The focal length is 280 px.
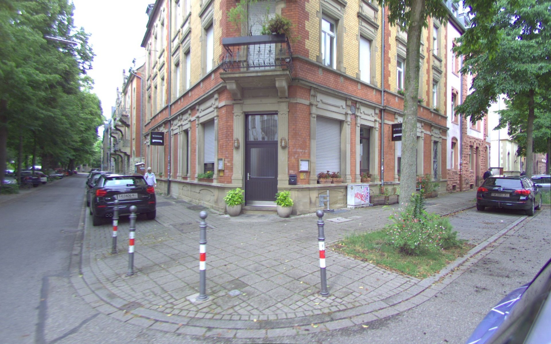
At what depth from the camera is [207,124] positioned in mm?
11919

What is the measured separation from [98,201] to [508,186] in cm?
1419

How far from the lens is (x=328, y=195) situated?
9.98 m

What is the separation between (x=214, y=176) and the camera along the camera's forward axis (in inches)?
413

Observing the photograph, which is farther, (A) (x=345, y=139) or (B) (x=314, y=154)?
(A) (x=345, y=139)

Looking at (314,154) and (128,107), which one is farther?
(128,107)

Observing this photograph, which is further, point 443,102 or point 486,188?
point 443,102

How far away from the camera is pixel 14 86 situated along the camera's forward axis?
13.8 m

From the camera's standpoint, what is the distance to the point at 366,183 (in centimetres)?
1141

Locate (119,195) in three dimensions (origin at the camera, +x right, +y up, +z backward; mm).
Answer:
(-4480, -767, -8376)

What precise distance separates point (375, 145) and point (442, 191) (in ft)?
29.0

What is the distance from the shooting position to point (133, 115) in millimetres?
31105

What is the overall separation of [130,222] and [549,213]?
609 inches

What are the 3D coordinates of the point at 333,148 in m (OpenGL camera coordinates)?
(2.41, 0.77, -11.08)

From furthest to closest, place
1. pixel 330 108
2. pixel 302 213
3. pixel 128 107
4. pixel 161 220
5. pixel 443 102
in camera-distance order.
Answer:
pixel 128 107 > pixel 443 102 > pixel 330 108 > pixel 302 213 > pixel 161 220

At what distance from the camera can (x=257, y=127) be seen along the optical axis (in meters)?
11.7

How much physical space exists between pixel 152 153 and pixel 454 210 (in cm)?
1831

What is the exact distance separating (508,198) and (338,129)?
6.83 metres

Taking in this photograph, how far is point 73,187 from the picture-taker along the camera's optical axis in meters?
27.8

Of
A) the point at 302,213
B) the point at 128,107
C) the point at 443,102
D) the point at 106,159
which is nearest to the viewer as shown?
the point at 302,213

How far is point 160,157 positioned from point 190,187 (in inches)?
257

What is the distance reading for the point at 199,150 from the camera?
12172 millimetres

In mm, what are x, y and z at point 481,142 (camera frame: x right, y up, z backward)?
(18131, 2225, -24586)
